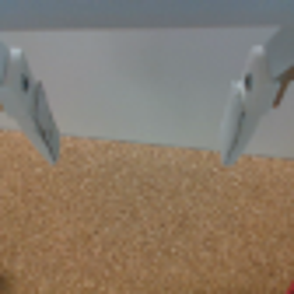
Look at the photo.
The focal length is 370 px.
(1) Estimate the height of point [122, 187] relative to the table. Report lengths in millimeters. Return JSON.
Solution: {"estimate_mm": 0}
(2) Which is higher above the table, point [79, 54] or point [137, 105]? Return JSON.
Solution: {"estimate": "point [79, 54]"}
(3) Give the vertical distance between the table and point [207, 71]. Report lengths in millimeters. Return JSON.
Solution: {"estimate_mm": 103}
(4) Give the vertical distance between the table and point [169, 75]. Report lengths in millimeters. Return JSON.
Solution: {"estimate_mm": 94}
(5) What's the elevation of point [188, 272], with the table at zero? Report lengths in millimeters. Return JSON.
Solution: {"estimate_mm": 0}
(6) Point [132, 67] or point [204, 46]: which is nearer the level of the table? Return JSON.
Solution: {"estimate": "point [132, 67]"}
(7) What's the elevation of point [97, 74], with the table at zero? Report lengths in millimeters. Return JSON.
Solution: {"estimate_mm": 86}
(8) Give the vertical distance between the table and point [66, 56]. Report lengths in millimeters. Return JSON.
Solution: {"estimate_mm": 102}
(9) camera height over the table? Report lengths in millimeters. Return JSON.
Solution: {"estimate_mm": 304}
